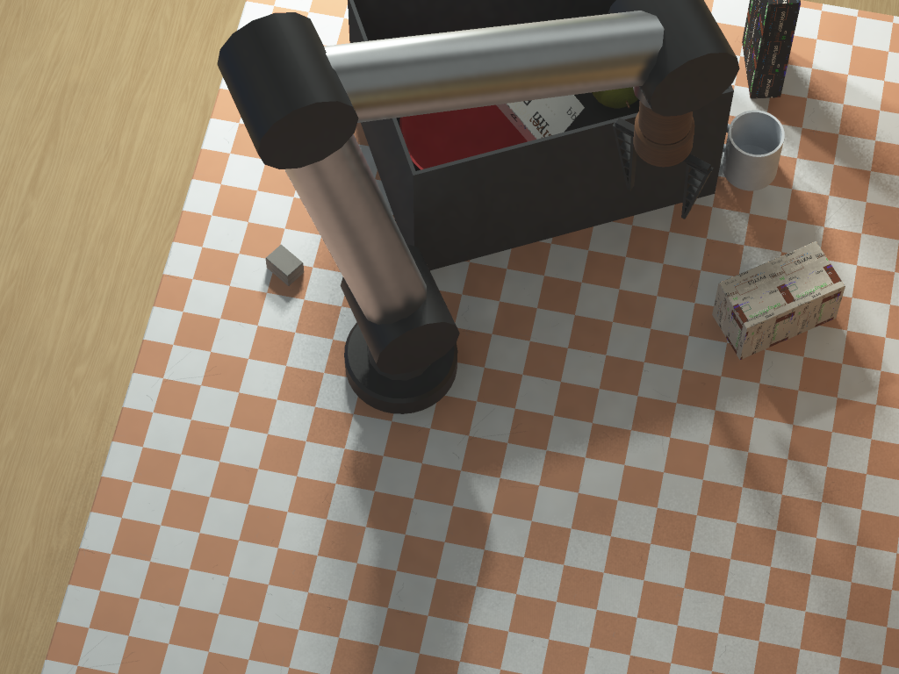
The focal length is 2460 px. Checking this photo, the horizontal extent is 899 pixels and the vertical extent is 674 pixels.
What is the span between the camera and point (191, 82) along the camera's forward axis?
3907mm

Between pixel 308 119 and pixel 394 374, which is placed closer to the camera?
pixel 308 119

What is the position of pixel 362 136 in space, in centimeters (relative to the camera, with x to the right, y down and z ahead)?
(-10.7, -24.6, 301.4)

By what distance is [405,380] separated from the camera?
2.81 metres

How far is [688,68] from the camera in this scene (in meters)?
2.45

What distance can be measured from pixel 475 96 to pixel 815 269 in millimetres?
638

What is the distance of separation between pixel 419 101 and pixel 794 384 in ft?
2.40

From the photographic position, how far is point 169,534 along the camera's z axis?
108.59 inches

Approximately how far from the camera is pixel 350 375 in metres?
2.82

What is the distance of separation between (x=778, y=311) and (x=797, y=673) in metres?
0.42

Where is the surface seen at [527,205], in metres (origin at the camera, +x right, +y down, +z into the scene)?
(0.090, -0.153, 2.863)

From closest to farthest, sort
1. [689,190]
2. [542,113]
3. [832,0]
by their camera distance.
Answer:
1. [689,190]
2. [542,113]
3. [832,0]

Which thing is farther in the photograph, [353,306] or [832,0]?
[832,0]

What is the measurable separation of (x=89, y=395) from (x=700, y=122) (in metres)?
1.20

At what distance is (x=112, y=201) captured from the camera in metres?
3.80

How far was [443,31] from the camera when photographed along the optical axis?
2963 mm

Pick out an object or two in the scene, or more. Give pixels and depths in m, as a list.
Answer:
- box [778,300]: 2.818 m
- mug [752,150]: 3.002 m

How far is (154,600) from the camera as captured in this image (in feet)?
8.93
